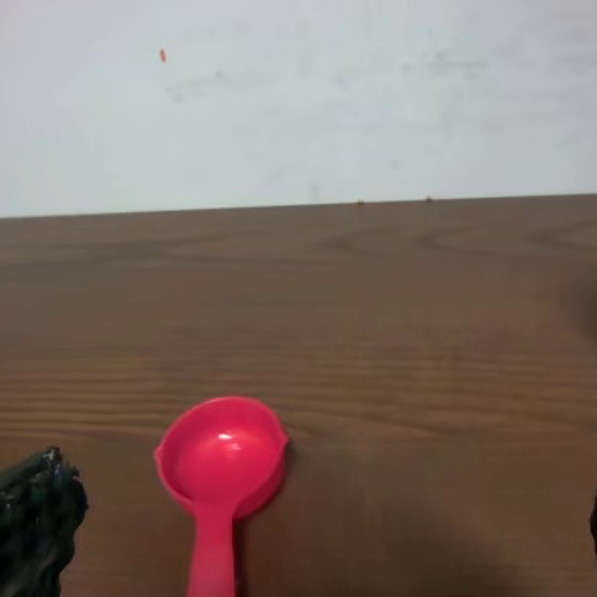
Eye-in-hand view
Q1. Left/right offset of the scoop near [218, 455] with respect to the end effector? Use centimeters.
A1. 6.9 left

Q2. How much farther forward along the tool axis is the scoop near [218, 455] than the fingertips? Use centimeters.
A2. 16.0

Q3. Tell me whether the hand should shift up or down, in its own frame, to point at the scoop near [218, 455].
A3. down

